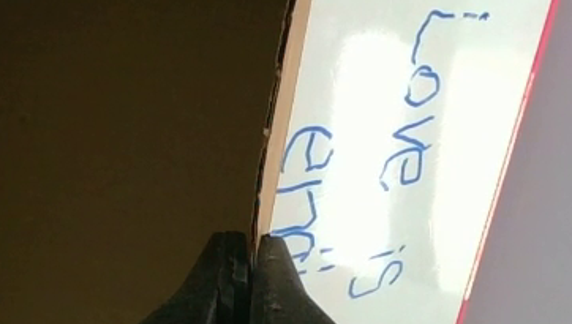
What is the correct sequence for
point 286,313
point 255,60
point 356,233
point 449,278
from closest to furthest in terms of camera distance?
point 286,313 < point 255,60 < point 356,233 < point 449,278

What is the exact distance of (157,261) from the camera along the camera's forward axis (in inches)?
6.84

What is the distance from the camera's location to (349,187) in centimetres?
42.6

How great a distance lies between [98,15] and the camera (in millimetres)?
161

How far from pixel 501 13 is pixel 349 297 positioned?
213mm

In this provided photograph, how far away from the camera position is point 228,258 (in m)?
0.122

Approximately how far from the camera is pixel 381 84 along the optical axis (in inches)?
16.02

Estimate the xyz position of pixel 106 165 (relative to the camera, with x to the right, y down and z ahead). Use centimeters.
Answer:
(-4.5, 0.1, 17.0)

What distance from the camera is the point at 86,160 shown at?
0.170m

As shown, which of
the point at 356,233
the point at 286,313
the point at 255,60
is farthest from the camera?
the point at 356,233

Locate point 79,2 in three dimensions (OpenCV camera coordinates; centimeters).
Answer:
(-4.9, -3.8, 16.2)

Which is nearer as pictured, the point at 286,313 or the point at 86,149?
the point at 286,313

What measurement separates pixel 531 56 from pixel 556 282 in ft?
0.687

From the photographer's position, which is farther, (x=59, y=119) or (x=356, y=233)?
(x=356, y=233)

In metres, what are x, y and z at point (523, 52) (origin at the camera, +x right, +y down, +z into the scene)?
(0.164, -0.075, 0.474)

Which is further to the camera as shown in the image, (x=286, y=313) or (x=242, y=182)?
(x=242, y=182)

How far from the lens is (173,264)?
0.570 feet

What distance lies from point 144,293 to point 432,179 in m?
0.326

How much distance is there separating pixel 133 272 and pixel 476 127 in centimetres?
34.9

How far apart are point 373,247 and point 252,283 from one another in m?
0.363

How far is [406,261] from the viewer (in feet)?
1.612

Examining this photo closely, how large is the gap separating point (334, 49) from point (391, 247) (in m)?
0.163

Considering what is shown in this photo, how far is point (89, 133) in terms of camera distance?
6.63 inches
